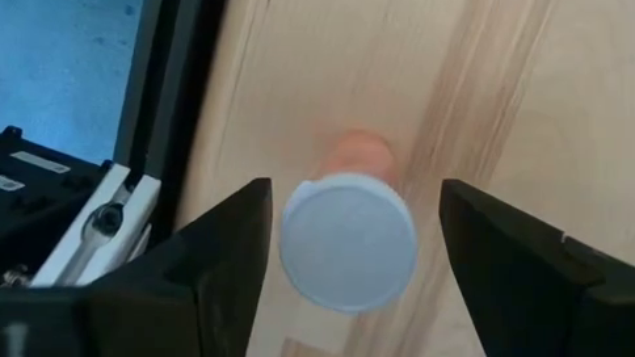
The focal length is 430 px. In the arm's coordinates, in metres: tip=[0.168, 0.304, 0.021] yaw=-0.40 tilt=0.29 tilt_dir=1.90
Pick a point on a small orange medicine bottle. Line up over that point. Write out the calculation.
Small orange medicine bottle: pixel (349, 239)
Where the gripper would land: (365, 188)
Gap right in the image: about 0.000 m
Gap up in the image: about 0.000 m
Image right, in the arm's axes = (cos(yaw), sin(yaw)) = (cos(-0.40), sin(-0.40)) = (0.921, -0.389)
Image up, in the arm's axes = (-sin(yaw), cos(yaw)) = (0.389, 0.921)
Move = gap right * image right + gap up * image up = 0.000 * (0.921, -0.389) + 0.000 * (0.389, 0.921) = (0.000, 0.000) m
Goal = tip + move = (0.168, 0.304) + (0.000, 0.000) = (0.168, 0.304) m
Length of the move = sqrt(0.000^2 + 0.000^2) = 0.000 m
Lined up to begin with (within 0.02 m)? 0.000 < 0.02, so yes
